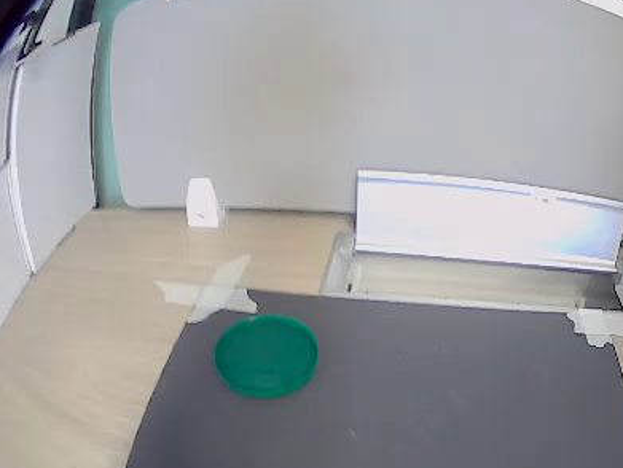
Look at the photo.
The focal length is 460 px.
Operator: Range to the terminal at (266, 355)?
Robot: 35.1 cm
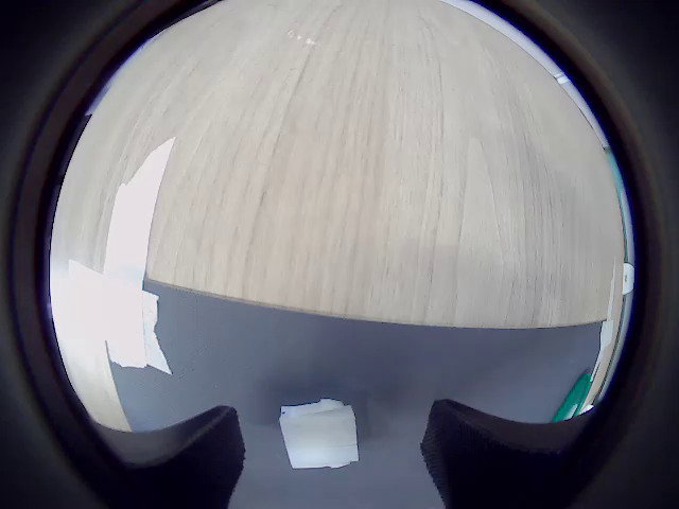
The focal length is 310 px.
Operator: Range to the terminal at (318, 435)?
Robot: 8.2 cm
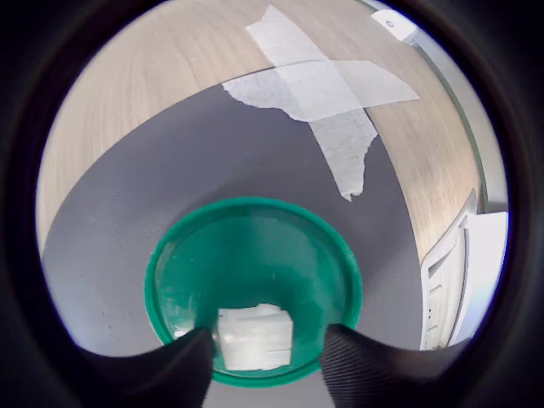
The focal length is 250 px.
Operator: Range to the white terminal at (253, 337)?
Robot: 7.5 cm
